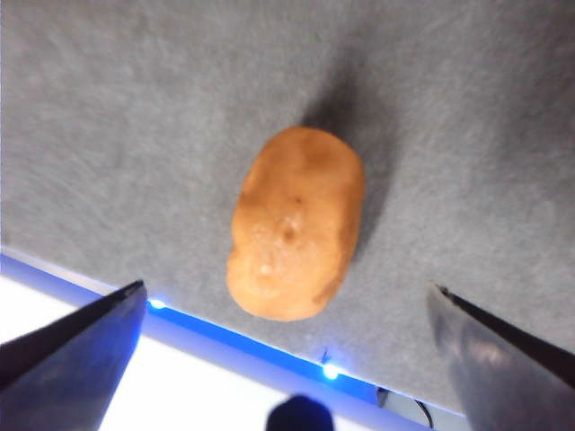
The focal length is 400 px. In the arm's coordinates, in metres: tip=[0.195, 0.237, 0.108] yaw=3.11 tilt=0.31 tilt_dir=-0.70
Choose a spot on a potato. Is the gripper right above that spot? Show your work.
Potato: at (296, 225)
Where the gripper would land: (321, 270)
Offset right in the image ≈ -0.011 m
Offset up in the image ≈ 0.019 m
Image right, in the arm's axes = (cos(yaw), sin(yaw)) = (cos(3.11), sin(3.11)) = (-1.000, 0.032)
Image up, in the arm's axes = (-sin(yaw), cos(yaw)) = (-0.032, -1.000)
Move = offset right * image right + offset up * image up = -0.011 * (-1.000, 0.032) + 0.019 * (-0.032, -1.000) = (0.010, -0.019) m
New position = tip + move = (0.195, 0.237) + (0.010, -0.019) = (0.205, 0.218) m
Distance to move = sqrt(0.010^2 + (-0.019)^2) = 0.021 m
Lined up (within 0.02 m)? 0.021 >= 0.02, so no
